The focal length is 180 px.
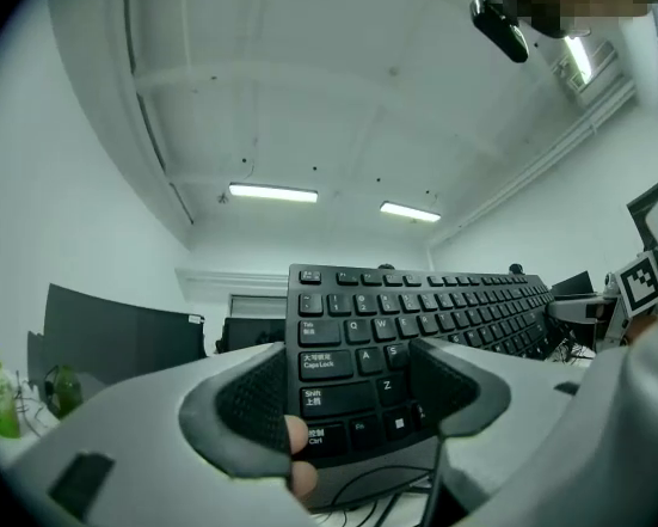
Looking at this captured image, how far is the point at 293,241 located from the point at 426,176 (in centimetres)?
280.2

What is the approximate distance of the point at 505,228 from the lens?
7.429 feet

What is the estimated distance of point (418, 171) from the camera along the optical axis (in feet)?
8.549

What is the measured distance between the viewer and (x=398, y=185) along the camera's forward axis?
2922mm

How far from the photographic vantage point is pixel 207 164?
234.3 centimetres

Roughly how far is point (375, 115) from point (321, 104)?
2.256 feet

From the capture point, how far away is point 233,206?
321.0 cm

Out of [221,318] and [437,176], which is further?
[221,318]

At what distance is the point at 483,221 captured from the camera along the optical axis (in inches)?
107.23

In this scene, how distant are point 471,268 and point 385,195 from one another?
2280 millimetres

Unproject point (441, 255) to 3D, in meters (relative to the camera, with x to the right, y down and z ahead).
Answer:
(2.655, -0.183, 3.800)

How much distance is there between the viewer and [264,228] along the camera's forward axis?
11.592 feet

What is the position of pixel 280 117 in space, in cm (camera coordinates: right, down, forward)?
(-65.2, -180.6, 185.6)

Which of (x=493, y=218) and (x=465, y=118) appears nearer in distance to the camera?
(x=465, y=118)

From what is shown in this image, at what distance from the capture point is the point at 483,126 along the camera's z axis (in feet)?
5.390

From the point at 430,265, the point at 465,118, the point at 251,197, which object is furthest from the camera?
the point at 430,265

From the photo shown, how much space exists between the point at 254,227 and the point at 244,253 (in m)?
0.580

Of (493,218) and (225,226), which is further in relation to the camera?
(225,226)

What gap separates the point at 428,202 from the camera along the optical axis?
3272 mm

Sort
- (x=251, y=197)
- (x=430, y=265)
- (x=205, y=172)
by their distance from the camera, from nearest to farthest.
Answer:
(x=205, y=172)
(x=251, y=197)
(x=430, y=265)

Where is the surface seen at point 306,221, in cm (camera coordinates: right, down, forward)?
(-47.6, -86.2, 367.2)

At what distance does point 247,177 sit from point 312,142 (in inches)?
46.33

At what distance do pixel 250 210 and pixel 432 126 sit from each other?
3421 millimetres
